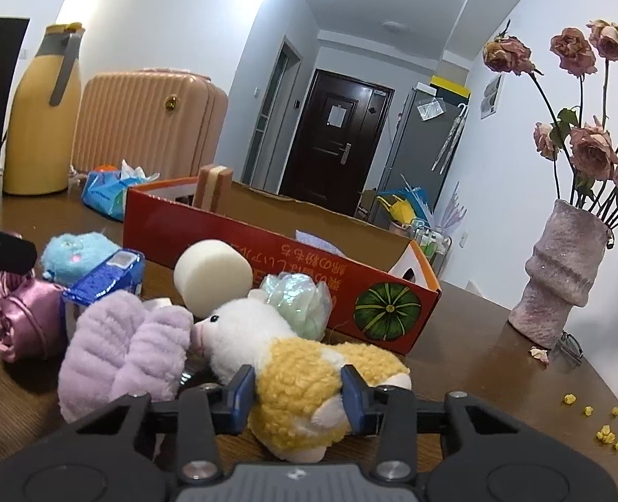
What's the distance to the point at x=317, y=324 from the camera position? Maybe 24.7 centimetres.
camera-to-point at x=363, y=81 minus camera-to-point at x=35, y=390? Roughly 421.3 centimetres.
Depth reading at the point at x=344, y=99? I'd say 449.3 centimetres.
Estimate the distance that separates the point at x=35, y=390 and the point at x=344, y=99. Close to 498.9 centimetres.
What's the depth to the point at x=328, y=431? Roughly 12.2 centimetres.
Report the depth value at the point at x=460, y=358. The depth is 32.8 centimetres.
20 centimetres — is the point at x=563, y=300 closer than that to the camera? no
